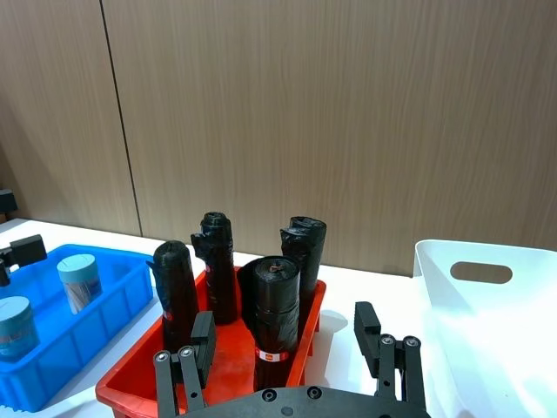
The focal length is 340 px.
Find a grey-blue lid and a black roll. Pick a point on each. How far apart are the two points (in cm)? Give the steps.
Grey-blue lid: at (76, 269), depth ≈ 47.1 cm
Black roll: at (211, 244), depth ≈ 43.7 cm
Offset across the image ≈ 19.9 cm
Depth offset = 47.1 - 43.7 = 3.4 cm
Distance = √(offset across the image² + depth offset²) = √(19.9² + 3.4²) = 20.2 cm
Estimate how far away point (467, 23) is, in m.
0.445
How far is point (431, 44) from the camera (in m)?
0.466
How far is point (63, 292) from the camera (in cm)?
55.1
